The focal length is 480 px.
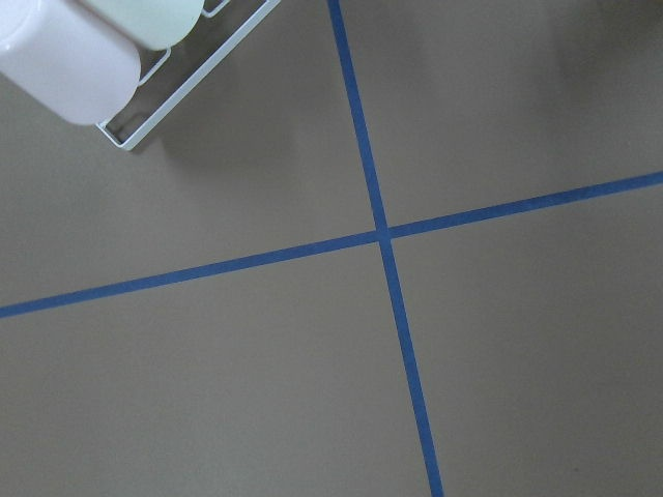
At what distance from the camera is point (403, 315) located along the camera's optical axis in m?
0.400

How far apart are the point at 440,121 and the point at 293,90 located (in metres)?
0.128

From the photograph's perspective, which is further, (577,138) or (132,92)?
(577,138)

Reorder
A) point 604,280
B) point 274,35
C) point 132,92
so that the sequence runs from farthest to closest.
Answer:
1. point 274,35
2. point 604,280
3. point 132,92

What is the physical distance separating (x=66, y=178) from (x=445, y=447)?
40.4 cm

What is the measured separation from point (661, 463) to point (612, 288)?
0.143 m

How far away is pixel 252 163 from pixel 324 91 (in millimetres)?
87

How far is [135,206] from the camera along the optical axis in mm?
426

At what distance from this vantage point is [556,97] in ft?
1.289

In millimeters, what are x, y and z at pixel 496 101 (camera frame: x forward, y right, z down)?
(398, 136, -123)

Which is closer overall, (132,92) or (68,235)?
(132,92)

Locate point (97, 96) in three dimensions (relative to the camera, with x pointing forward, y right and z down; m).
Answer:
(0.323, -0.157, -0.104)

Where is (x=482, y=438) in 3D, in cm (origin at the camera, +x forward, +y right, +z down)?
(39.2, 12.2, 15.2)

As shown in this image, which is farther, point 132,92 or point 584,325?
point 584,325

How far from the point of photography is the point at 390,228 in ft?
1.323

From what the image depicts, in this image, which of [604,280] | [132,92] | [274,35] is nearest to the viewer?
[132,92]

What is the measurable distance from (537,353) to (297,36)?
13.09 inches

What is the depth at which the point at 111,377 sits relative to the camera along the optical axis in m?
0.424

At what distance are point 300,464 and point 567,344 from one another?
240 millimetres

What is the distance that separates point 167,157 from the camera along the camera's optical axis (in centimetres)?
42.4

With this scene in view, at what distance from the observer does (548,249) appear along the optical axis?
0.390 metres

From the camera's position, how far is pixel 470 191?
0.398 meters

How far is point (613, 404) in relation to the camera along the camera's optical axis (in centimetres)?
38.2
